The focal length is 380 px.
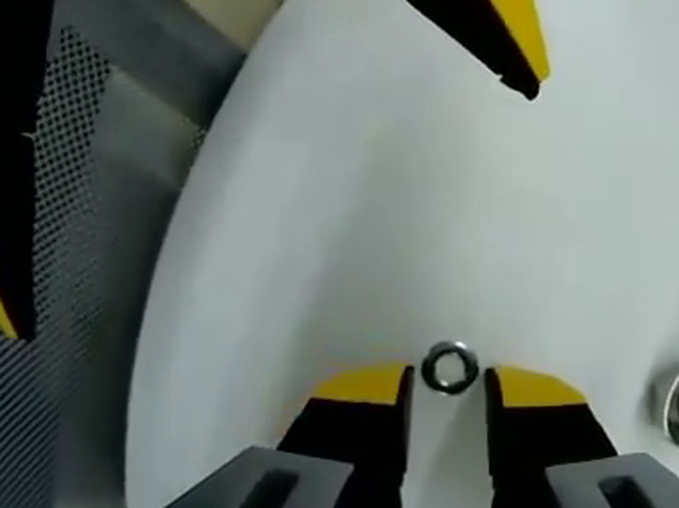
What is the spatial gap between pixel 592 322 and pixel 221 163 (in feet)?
0.542

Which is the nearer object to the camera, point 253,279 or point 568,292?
point 568,292

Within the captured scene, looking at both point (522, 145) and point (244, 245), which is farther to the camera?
point (244, 245)

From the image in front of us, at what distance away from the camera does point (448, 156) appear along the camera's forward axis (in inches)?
5.39

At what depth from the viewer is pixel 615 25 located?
125mm

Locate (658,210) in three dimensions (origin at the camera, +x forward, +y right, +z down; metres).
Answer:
(0.110, 0.124, -0.014)

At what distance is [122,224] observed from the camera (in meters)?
0.174

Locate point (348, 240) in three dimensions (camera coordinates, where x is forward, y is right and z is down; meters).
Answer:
(0.142, 0.003, -0.005)

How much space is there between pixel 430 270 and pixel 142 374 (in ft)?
0.465

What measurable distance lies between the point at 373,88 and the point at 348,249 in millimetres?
69

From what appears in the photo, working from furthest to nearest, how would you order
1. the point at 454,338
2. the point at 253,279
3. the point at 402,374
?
the point at 253,279 → the point at 454,338 → the point at 402,374

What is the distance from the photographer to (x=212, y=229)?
0.159 meters

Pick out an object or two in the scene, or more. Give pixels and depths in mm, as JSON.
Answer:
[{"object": "small washer", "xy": [452, 367], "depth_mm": 125}]

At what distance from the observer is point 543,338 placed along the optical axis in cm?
11.7

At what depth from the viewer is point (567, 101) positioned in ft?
0.417

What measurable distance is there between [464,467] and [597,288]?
82 millimetres

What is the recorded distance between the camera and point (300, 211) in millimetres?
149

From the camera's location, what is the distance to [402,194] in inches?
5.49
